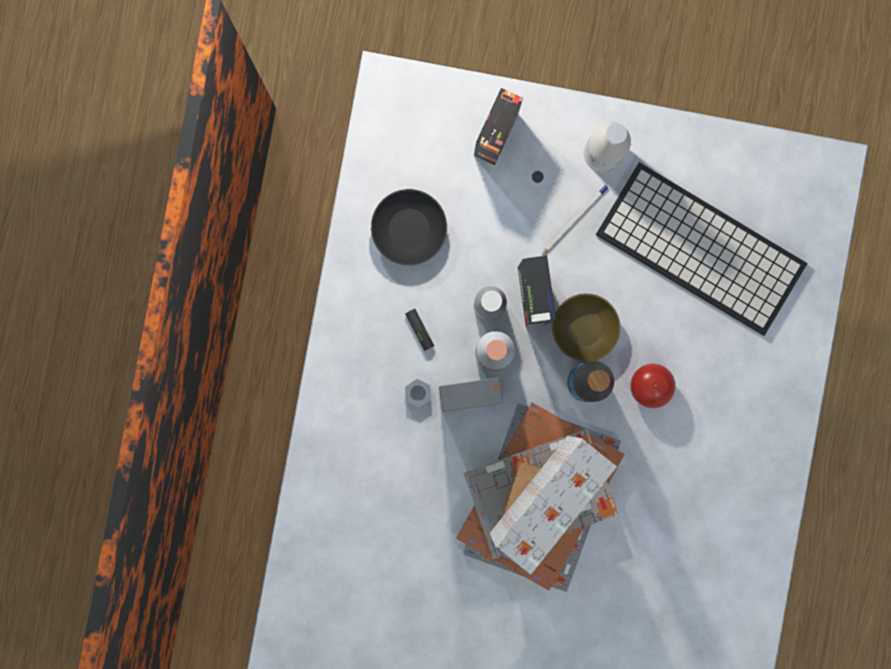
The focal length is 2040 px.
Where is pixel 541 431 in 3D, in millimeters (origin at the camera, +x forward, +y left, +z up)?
(3096, -145, -147)

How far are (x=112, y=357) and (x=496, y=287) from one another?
49.38 inches

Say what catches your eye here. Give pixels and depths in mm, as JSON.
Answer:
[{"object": "box", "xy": [536, 291], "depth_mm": 2948}, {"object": "bowl", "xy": [408, 227], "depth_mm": 3131}]

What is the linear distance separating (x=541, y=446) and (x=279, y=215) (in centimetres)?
116.8

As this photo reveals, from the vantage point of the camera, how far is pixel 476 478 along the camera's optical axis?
10.098ft

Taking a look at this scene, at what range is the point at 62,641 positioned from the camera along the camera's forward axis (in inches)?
158.81

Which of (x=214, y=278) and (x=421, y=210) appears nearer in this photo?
(x=421, y=210)

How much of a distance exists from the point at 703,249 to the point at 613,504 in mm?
413

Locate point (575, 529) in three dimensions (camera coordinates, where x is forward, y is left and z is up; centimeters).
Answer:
(307.6, -19.6, -29.3)

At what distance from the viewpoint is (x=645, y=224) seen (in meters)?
3.12

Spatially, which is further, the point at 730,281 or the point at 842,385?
the point at 842,385

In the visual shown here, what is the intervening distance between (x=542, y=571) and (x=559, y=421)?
8.99 inches

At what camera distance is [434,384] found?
312.7 cm

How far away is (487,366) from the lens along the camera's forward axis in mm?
3030

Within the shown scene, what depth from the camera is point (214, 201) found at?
3363mm

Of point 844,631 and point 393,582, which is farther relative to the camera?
point 844,631

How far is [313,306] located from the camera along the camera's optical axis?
4.06 meters

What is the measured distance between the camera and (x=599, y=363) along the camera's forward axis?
2.98m
